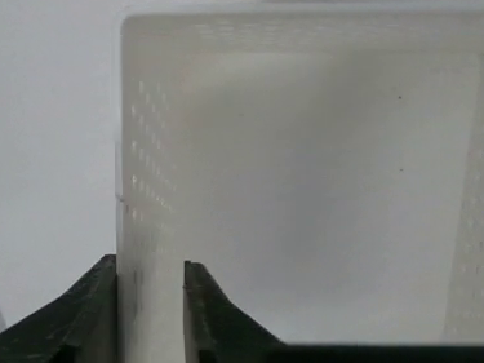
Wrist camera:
If the end effector travels 50 mm straight along where it's pointed, does it stop short of the white perforated box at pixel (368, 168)?
1) Yes
2) No
1) Yes
right shift needed to reach the white perforated box?
1) Yes
2) No
1) Yes
